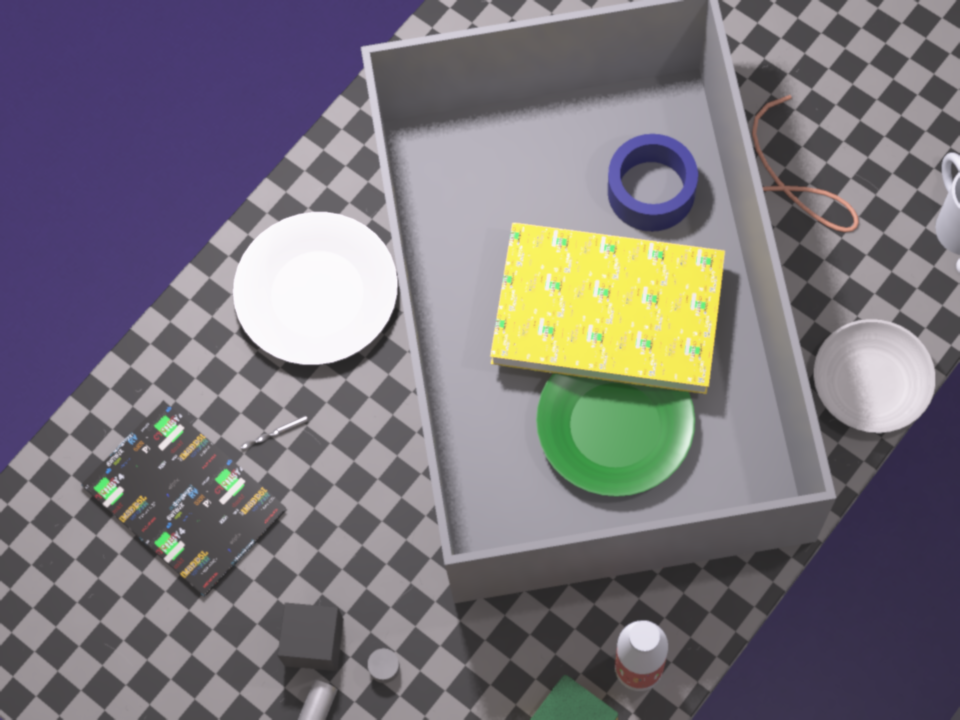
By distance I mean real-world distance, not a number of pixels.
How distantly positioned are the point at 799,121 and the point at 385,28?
129.3cm

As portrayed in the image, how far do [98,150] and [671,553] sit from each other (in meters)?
1.67

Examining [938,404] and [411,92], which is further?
[938,404]

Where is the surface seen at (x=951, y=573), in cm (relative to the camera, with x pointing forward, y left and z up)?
(302.6, -74.1, -33.6)

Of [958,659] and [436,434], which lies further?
[958,659]

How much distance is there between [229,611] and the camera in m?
2.10

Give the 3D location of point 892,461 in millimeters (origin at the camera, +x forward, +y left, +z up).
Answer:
(3094, -663, -163)

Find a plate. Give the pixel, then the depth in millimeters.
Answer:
(613, 432), 2145 millimeters

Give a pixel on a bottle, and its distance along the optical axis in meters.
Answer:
(641, 655), 1.928 meters

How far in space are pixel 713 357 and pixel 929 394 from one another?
24.1cm

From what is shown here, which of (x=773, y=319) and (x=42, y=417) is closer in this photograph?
(x=773, y=319)

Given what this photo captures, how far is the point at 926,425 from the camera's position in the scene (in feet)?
10.21

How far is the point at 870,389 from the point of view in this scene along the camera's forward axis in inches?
84.77

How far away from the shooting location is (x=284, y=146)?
10.947ft

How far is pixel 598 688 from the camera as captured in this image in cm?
205.4

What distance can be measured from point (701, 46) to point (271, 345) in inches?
24.04

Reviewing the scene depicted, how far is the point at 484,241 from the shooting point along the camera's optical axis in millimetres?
2237

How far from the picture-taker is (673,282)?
7.090 ft

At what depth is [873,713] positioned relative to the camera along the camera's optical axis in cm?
295.6
